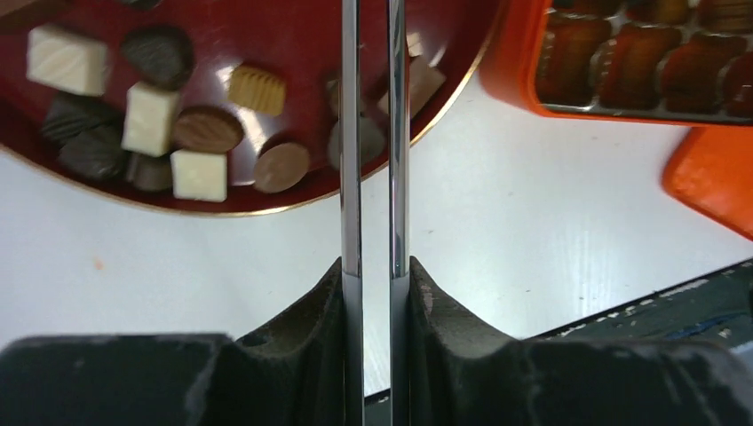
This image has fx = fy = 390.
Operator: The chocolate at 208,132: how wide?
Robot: 2.5 cm.
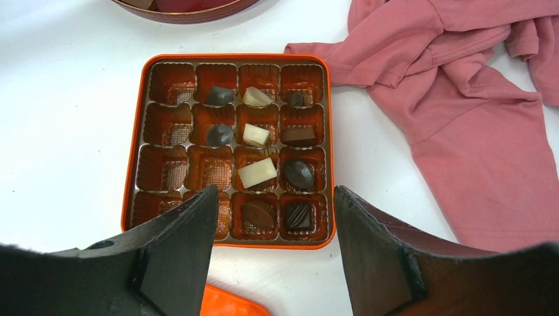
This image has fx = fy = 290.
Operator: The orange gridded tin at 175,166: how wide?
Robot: 18.2 cm.
